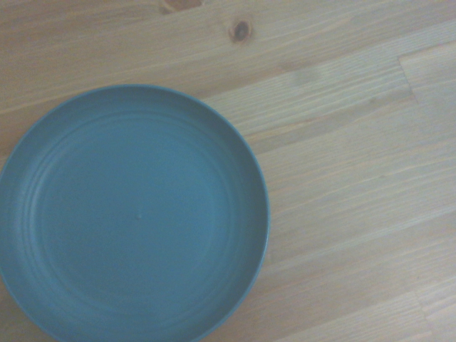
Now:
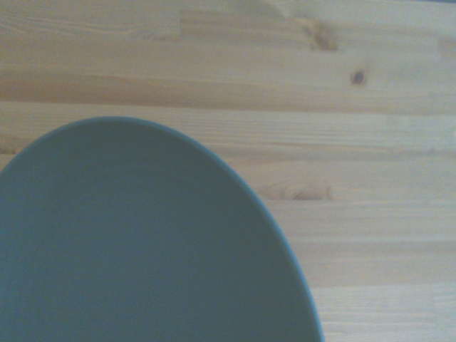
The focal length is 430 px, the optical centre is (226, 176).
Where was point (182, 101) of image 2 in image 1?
out of view
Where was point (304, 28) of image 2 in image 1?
out of view
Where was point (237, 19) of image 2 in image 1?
[44, 1]
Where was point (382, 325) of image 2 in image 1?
out of view
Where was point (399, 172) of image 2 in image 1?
[328, 152]
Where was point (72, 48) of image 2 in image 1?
out of view
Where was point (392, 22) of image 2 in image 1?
out of view
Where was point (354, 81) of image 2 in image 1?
[236, 38]
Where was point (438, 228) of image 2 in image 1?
[402, 215]
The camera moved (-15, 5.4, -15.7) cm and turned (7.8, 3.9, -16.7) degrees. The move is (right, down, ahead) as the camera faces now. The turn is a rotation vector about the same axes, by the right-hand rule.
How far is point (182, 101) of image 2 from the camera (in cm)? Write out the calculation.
In image 1: out of view, so can't triangulate
Depth by eye ≈ 48.7 cm
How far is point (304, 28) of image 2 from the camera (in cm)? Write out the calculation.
In image 1: out of view, so can't triangulate
Depth by eye ≈ 54.7 cm
